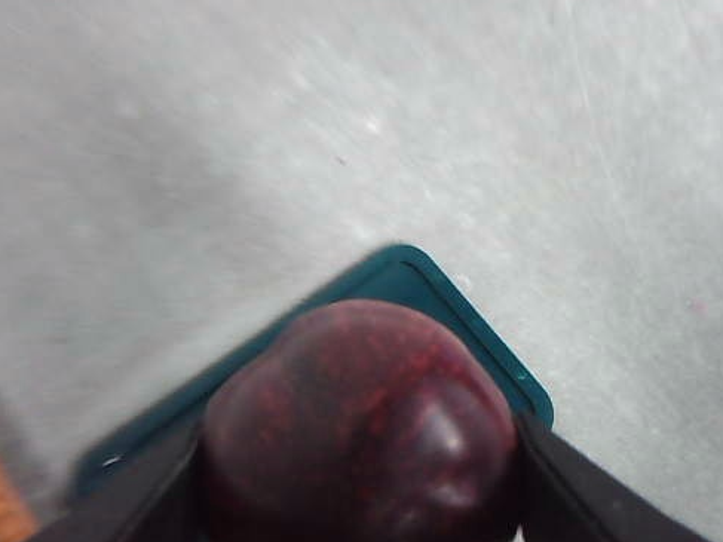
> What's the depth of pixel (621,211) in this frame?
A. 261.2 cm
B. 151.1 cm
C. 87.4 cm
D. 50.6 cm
D.
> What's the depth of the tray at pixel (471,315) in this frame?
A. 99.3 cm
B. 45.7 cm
B.
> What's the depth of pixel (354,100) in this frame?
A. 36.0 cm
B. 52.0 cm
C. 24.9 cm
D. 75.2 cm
B.
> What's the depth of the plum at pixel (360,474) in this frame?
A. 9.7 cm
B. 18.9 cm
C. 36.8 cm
A.
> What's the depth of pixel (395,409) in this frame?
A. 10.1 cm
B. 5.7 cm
A.
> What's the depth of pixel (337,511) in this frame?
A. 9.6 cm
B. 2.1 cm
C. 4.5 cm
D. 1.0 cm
A.
